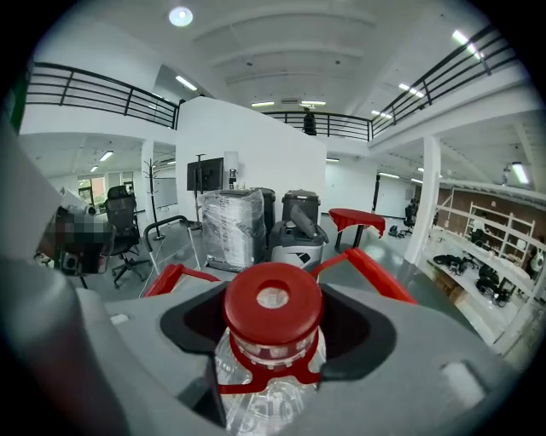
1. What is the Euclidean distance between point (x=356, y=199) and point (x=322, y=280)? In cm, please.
469.8 centimeters.
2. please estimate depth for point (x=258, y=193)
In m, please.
1.383 meters.
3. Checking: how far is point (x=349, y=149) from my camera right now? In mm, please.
3388 millimeters.
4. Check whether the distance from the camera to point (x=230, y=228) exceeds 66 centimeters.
Yep.
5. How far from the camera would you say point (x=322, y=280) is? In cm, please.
153.6 centimeters.
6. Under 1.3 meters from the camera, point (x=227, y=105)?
Nope.
